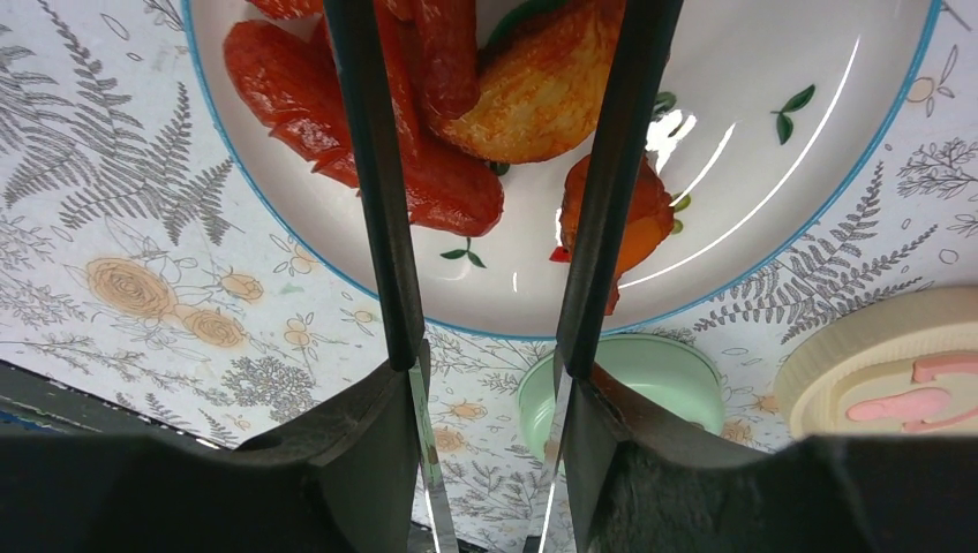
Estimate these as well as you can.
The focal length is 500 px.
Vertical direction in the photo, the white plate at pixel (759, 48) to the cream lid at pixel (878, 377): down.
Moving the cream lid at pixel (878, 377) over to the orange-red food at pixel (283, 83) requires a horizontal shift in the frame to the left.
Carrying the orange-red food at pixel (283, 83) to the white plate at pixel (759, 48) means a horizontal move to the right in the frame.
